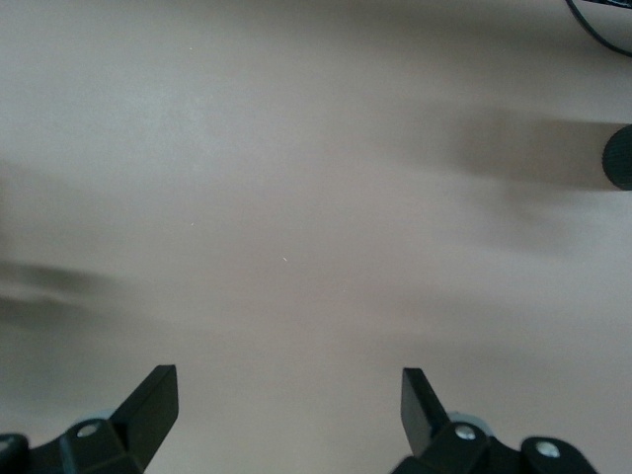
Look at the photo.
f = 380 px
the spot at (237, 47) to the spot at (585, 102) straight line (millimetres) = 509
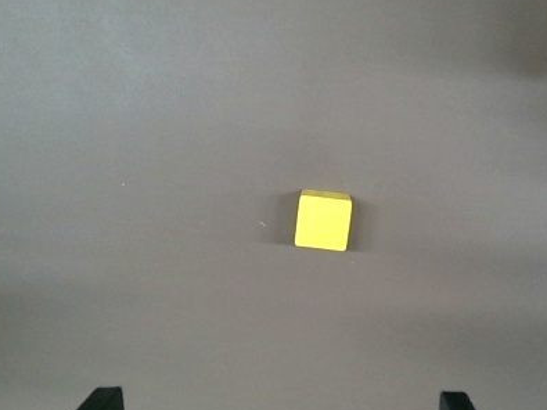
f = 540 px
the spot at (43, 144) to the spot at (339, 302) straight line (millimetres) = 350
